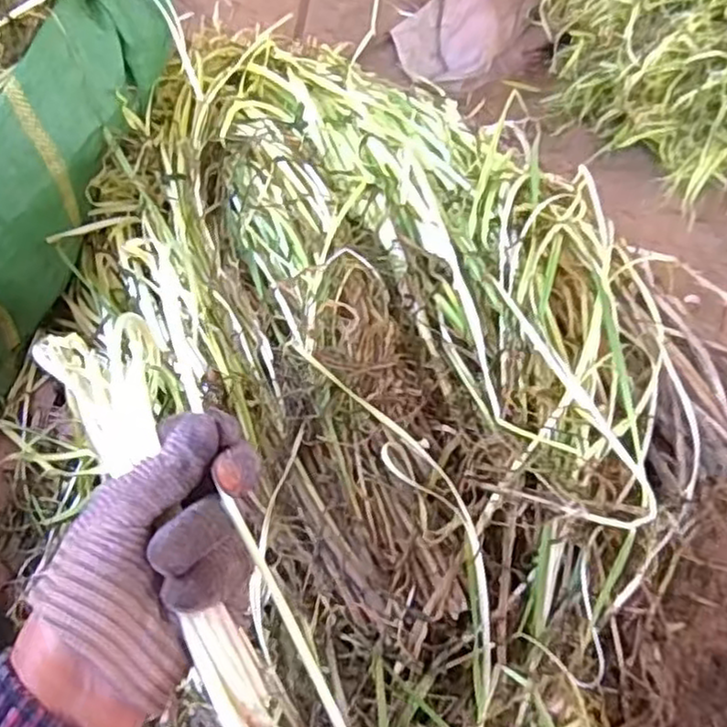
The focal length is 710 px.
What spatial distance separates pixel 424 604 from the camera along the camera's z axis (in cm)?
52.7

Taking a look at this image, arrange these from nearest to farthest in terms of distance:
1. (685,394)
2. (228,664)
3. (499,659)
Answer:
(228,664) → (499,659) → (685,394)

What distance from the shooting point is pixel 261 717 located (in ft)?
0.898

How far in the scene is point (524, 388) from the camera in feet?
1.815

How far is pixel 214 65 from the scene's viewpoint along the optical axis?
77.5 centimetres

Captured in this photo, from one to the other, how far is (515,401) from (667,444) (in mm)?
140

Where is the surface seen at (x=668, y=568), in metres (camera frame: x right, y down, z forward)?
(0.295, 0.205, 0.808)

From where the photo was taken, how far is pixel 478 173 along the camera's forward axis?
636mm

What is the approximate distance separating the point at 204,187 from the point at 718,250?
2.386 feet

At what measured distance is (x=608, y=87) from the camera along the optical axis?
40.33 inches

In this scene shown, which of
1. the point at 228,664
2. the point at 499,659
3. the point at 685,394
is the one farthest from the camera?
the point at 685,394

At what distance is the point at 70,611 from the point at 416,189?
47.3 cm

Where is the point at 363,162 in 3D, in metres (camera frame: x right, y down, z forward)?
(-0.006, -0.186, 0.653)

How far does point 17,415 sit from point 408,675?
1.473 ft

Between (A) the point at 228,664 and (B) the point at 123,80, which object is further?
(B) the point at 123,80

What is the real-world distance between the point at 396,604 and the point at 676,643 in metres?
0.386

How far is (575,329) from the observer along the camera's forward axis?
60.9 cm

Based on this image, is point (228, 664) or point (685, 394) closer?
point (228, 664)

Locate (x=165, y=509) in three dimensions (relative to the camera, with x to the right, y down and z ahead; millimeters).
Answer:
(-83, 60, 283)

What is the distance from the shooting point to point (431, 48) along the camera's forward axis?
112.2cm

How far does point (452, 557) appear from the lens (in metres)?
0.530
